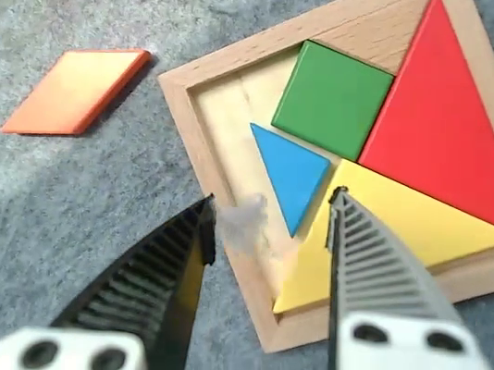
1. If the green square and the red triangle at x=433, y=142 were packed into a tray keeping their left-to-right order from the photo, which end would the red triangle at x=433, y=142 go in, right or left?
right
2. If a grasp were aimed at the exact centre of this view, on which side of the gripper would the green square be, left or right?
right
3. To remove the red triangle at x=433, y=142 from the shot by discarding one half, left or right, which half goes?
right
